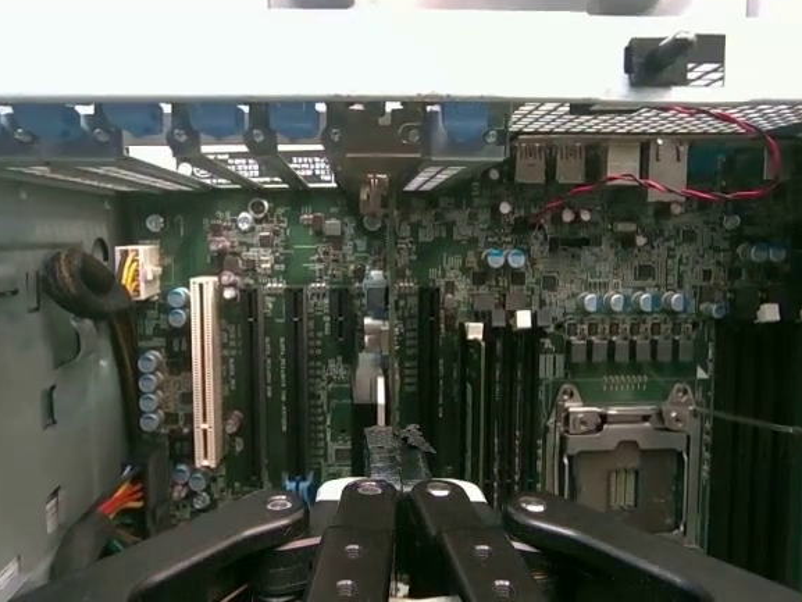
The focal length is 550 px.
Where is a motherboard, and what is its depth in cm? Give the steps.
Location: (534, 330)
Edges: (139, 344), (712, 344)
Apparent span = 712 - 139 = 573 px
Real span: about 27.2 cm
Distance = focal length * real span / apparent span = 550 * 27.2 / 573 = 26.1 cm
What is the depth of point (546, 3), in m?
0.265
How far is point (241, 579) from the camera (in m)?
0.093
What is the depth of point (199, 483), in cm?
25.2
